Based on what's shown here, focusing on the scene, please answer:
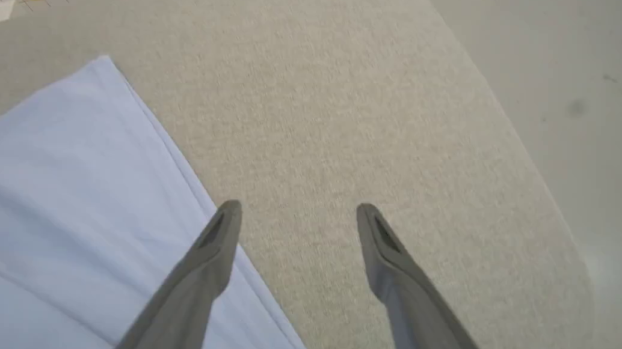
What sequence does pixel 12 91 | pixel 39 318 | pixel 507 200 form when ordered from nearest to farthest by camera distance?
1. pixel 39 318
2. pixel 507 200
3. pixel 12 91

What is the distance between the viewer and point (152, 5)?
0.317 metres

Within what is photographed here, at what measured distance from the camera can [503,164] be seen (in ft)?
0.794

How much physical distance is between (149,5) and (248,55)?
14.9cm

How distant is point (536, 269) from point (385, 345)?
0.117 meters

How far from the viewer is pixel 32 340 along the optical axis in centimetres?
17.1

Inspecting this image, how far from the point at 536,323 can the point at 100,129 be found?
345mm

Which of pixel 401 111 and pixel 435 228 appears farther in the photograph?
pixel 401 111

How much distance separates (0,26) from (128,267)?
0.358 metres

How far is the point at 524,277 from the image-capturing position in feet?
0.672

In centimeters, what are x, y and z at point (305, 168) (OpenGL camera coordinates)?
(-0.4, 0.4, -22.7)

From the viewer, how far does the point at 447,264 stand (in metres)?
0.204

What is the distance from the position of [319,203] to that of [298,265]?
4.6 centimetres

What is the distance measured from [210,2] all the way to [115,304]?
302 mm

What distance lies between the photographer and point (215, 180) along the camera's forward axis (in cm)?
21.7

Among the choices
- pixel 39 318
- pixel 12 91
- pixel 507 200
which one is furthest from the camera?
pixel 12 91

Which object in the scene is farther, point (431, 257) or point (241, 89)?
point (241, 89)

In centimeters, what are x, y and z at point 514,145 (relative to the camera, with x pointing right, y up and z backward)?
(16.3, 2.3, -25.0)

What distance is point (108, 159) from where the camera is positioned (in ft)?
0.725

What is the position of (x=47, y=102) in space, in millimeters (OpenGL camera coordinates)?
(-234, 65, -246)

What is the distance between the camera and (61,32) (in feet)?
0.977

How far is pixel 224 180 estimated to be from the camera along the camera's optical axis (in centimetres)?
21.8

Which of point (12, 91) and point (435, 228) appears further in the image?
point (12, 91)
